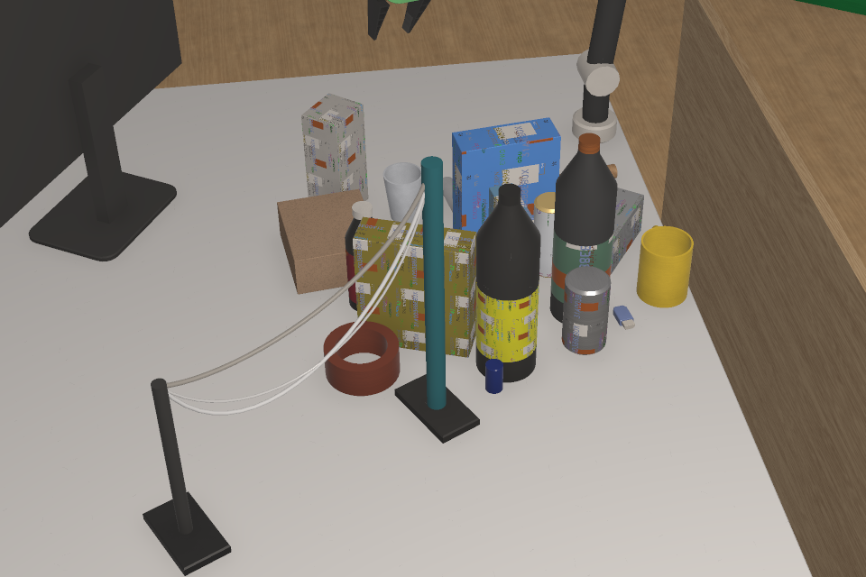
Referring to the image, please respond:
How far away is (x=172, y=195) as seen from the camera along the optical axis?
2.437 m

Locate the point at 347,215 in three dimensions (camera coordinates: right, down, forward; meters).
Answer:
(-0.135, -0.115, 2.287)

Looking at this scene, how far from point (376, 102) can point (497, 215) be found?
803mm

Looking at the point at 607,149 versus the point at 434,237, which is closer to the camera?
the point at 434,237

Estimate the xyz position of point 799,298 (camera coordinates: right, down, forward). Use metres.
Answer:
(0.582, 0.016, 2.286)

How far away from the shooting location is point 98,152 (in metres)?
2.294

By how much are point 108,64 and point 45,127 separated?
0.175 meters

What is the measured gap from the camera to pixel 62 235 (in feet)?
7.721

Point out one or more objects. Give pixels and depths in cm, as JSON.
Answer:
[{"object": "cup", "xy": [401, 188], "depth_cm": 232.4}, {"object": "cylinder", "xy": [493, 376], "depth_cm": 204.2}]

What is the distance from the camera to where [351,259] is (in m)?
2.149

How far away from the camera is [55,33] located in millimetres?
2156

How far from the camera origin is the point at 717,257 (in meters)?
2.710

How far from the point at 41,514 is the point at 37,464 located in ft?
0.306

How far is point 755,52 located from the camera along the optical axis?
4147 millimetres

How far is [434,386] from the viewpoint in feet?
6.535

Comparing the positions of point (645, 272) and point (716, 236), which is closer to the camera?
point (645, 272)

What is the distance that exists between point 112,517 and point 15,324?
0.446 meters
